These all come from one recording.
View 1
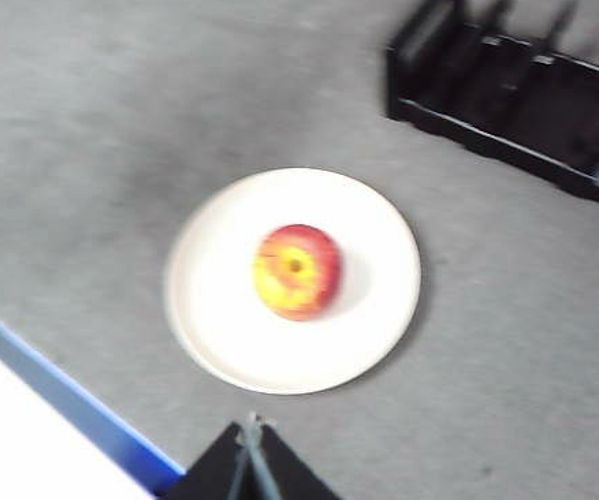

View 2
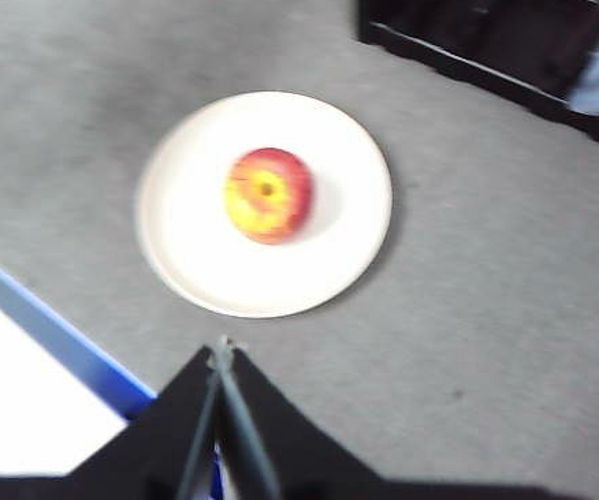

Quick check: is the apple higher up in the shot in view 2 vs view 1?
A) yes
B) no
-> A)
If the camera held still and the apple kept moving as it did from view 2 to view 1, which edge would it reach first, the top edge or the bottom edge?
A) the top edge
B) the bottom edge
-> B)
